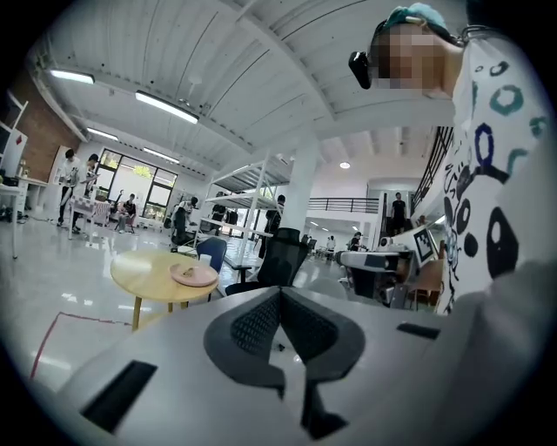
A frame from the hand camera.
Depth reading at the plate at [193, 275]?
0.62 m
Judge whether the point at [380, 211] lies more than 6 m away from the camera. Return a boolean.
False
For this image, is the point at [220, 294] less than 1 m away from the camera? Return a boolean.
False
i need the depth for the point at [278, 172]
1.83 m
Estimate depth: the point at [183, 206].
2.74 m
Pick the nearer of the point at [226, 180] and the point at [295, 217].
The point at [295, 217]
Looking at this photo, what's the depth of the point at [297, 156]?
1.95 m
